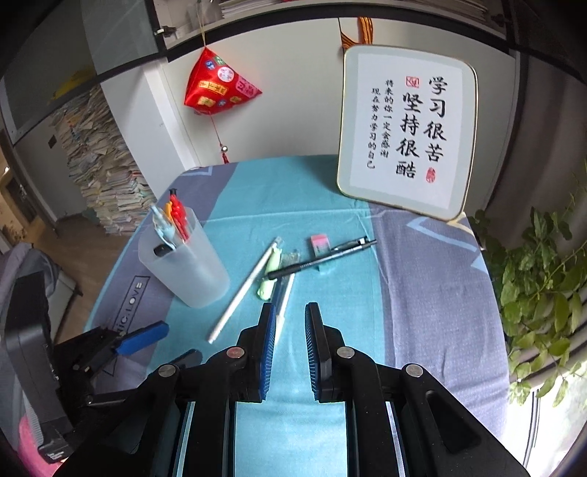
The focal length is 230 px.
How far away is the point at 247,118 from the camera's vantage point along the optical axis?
57.0 cm

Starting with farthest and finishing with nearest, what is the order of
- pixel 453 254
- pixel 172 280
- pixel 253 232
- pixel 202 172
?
pixel 202 172 → pixel 253 232 → pixel 453 254 → pixel 172 280

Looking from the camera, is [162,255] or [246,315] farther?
[246,315]

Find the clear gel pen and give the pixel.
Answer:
(284, 294)

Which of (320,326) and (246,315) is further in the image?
(246,315)

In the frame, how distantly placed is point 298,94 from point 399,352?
60.2cm

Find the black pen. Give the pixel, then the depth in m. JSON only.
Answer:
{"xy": [323, 259], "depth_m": 0.242}

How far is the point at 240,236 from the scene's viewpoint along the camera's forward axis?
31.0cm

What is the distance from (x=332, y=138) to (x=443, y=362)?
602 millimetres

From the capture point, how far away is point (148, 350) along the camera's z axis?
215 millimetres

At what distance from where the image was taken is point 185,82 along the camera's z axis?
18.81 inches

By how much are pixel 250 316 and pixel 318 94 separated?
553mm

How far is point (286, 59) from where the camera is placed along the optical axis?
41.7cm

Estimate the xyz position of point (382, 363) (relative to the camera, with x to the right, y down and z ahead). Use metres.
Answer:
(0.083, 0.103, 0.176)

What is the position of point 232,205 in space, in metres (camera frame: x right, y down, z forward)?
(-0.098, -0.076, 0.362)

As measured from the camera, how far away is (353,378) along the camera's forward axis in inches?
2.54

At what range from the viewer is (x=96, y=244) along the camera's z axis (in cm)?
131.4

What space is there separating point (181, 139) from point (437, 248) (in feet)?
2.528

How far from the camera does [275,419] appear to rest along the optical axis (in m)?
0.159
